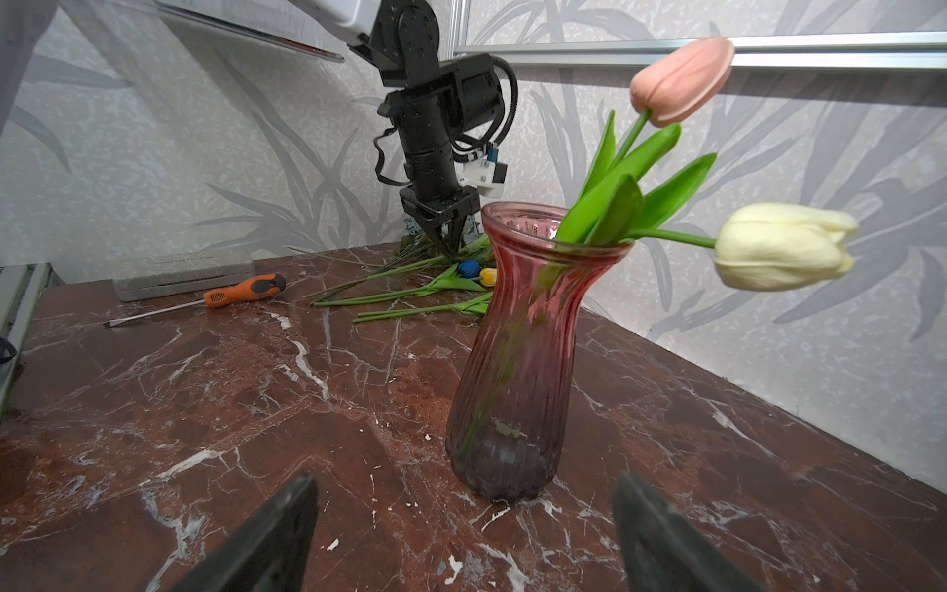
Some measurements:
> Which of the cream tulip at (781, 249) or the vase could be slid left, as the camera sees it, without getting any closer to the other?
the vase
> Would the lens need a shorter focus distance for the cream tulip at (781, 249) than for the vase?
yes
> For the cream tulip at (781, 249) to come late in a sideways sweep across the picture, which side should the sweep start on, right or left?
left
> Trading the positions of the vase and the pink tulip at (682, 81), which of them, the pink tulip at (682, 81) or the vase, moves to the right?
the vase
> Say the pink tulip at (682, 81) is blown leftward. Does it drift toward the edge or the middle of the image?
the middle
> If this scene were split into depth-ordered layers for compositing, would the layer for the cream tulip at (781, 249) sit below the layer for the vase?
no
